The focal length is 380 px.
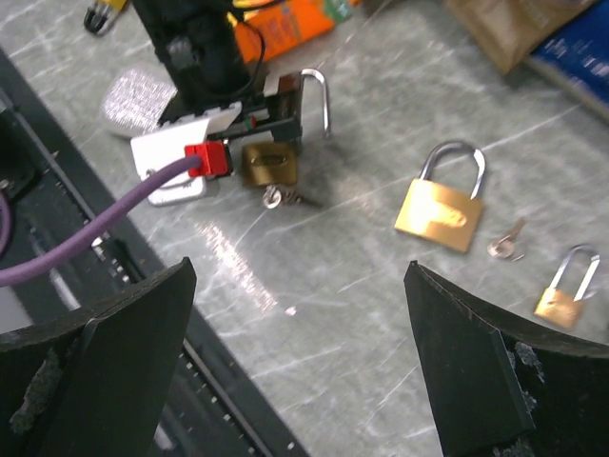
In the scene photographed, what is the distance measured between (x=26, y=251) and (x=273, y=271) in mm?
298

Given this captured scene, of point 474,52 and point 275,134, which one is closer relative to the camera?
point 275,134

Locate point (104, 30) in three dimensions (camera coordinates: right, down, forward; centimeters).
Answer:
(-26.2, -24.7, 46.8)

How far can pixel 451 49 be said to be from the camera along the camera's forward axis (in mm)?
377

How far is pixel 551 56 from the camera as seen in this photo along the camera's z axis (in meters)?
0.314

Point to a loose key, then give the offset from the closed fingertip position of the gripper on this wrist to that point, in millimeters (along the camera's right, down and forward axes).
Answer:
(504, 247), offset (180, 0, 187)

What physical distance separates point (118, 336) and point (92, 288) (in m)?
0.369

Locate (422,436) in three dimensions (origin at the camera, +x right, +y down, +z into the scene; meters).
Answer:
(0.096, 0.183, 0.323)

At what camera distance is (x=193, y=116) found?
26.6cm

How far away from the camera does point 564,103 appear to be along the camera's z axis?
347 mm

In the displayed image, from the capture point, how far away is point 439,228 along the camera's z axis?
13.19 inches

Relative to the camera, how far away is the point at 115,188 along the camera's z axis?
1.395 ft

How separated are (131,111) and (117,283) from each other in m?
0.191

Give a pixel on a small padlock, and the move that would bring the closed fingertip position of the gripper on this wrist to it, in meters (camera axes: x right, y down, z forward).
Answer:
[561, 294], offset (0.217, 0.039, 0.164)

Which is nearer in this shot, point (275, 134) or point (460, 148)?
point (275, 134)

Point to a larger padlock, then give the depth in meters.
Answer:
[440,214], 0.337 meters

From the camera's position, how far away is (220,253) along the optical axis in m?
0.387

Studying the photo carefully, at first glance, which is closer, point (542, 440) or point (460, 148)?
point (542, 440)

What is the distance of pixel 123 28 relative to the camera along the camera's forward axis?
46.3 centimetres
